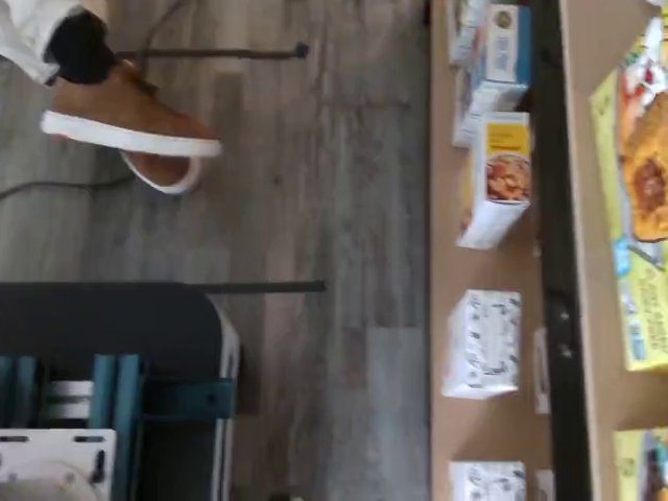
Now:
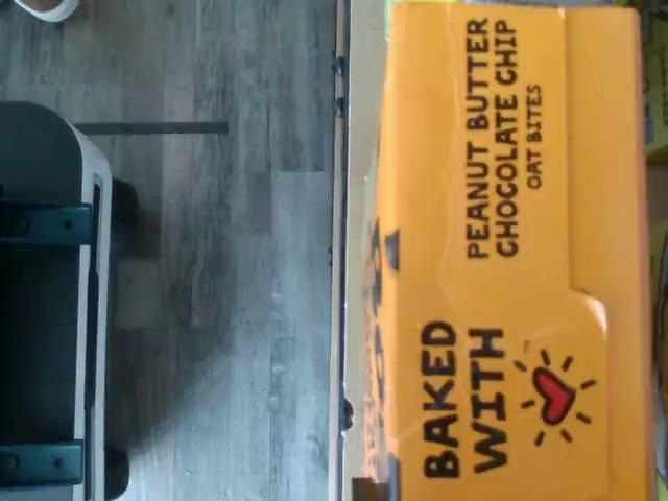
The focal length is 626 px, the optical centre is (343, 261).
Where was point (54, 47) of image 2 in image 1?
[171, 216]
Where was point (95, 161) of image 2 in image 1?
[230, 335]
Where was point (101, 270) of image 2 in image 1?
[227, 439]
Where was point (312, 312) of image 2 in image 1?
[408, 472]
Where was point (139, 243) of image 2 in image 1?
[240, 398]
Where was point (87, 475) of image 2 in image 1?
out of view
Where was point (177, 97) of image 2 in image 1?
[280, 259]
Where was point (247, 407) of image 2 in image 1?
out of view
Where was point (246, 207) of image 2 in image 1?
[343, 362]
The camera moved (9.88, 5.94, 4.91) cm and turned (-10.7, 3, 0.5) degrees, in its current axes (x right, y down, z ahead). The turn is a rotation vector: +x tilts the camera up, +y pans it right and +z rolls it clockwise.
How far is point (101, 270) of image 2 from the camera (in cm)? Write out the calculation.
Match in image 1: (227, 439)
Lens distortion: small
Corrected for the turn = (227, 439) rotated by (10.7, -3, -0.5) degrees = (198, 320)
Shift in x = 198 − 101 = 97 px
Pixels from centre = 198 − 343 = -145 px
Depth = (focal length × move right − pixels from centre × move ahead) / shift = (626 × 9.88 − (-145) × 4.91) / 97 = (6184.88 − (-711.95)) / 97 = 6896.83 / 97 = 71.1 cm
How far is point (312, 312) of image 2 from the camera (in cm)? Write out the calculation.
Match in image 1: (408, 472)
Lens distortion: small
Corrected for the turn = (408, 472) rotated by (10.7, -3, -0.5) degrees = (374, 347)
Shift in x = 374 − 312 = 62 px
Pixels from centre = 374 − 343 = 31 px
Depth = (focal length × move right − pixels from centre × move ahead) / shift = (626 × 9.88 − 31 × 4.91) / 62 = (6184.88 − 152.21) / 62 = 6032.67 / 62 = 97.3 cm
